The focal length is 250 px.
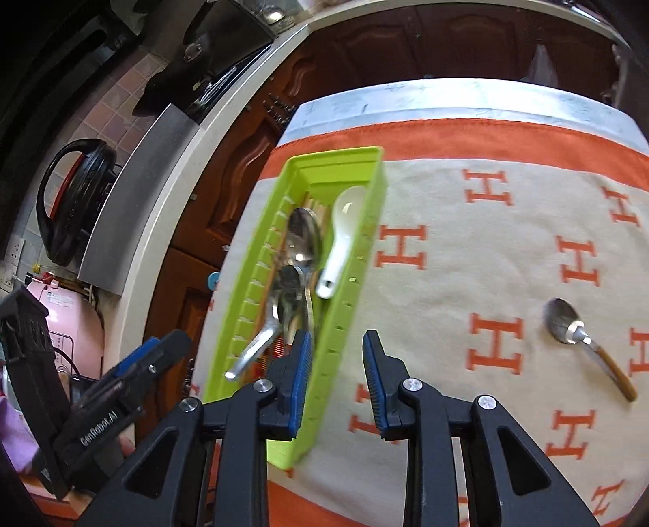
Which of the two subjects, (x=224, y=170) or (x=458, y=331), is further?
(x=224, y=170)

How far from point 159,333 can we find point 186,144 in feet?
1.161

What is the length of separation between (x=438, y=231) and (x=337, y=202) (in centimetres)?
10.8

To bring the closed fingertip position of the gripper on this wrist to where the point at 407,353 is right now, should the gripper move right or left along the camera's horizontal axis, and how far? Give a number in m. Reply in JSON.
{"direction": "right", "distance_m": 0.057}

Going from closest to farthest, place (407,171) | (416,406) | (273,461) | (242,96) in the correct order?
(416,406) → (273,461) → (407,171) → (242,96)

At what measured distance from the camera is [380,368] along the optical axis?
9.4 cm

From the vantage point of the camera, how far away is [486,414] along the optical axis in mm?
62

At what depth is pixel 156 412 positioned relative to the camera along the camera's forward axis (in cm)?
31.8

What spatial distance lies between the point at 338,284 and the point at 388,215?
0.101 metres

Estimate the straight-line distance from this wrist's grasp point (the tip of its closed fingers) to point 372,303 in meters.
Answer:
0.097

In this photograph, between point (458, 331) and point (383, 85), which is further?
point (383, 85)

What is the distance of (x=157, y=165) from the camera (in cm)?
32.4

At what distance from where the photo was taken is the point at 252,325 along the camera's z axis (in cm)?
25.8

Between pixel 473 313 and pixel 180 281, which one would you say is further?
pixel 180 281

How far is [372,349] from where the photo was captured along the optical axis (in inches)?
4.23

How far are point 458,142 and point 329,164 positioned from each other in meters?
0.154

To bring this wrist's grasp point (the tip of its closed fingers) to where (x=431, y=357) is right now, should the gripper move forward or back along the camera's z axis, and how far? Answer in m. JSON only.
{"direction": "forward", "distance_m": 0.053}

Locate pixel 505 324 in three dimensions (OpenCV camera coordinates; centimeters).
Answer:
(13.5, 3.7, 16.3)

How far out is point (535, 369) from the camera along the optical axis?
0.455ft

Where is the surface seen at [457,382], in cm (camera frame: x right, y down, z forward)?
(9.5, 8.2, 16.6)

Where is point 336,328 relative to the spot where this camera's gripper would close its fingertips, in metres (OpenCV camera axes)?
(-0.001, 0.003, 0.065)

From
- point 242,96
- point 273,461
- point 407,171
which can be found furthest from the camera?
point 242,96

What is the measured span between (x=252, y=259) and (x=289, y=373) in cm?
18.6

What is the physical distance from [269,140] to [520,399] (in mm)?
643

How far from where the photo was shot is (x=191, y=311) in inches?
15.83

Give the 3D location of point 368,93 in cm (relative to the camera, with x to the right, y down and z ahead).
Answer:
(5.5, -31.7, 33.9)

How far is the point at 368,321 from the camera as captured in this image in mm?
217
